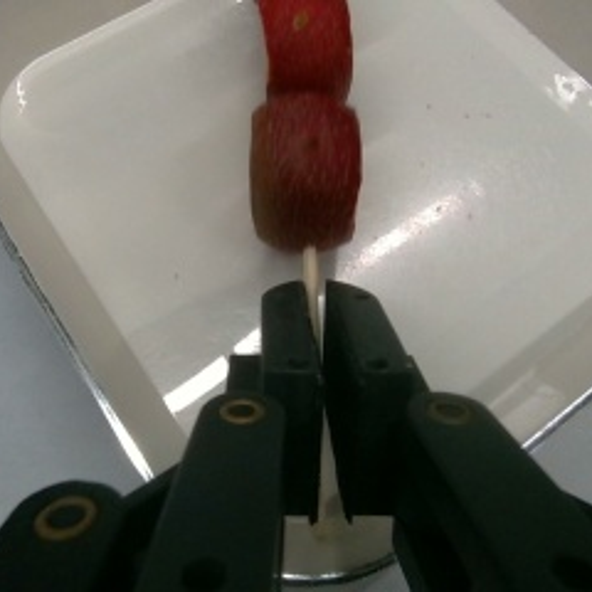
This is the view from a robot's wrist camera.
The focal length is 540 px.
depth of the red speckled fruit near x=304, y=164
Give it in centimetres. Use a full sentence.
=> From where the picture was taken, the red speckled fruit near x=304, y=164 is about 9.5 centimetres away.
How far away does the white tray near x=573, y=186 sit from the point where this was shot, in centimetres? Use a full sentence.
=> In camera coordinates, the white tray near x=573, y=186 has a depth of 12.9 centimetres.
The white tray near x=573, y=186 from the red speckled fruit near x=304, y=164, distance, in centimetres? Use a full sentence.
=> Measured point to point, the white tray near x=573, y=186 and the red speckled fruit near x=304, y=164 are 7.7 centimetres apart.
